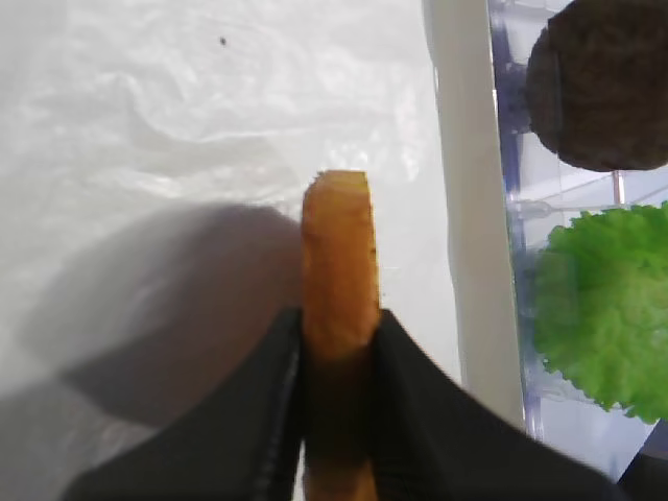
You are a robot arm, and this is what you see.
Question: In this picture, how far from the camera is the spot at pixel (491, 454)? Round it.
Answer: 6 centimeters, roughly.

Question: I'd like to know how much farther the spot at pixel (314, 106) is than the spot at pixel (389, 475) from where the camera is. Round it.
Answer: 10 centimeters behind.

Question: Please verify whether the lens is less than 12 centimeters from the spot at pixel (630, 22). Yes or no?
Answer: no

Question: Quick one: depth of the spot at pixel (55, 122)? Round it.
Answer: It's about 13 centimeters away.

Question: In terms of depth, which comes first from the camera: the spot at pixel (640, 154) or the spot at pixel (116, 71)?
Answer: The spot at pixel (116, 71).

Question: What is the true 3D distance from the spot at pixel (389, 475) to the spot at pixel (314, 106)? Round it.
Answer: About 13 centimeters.

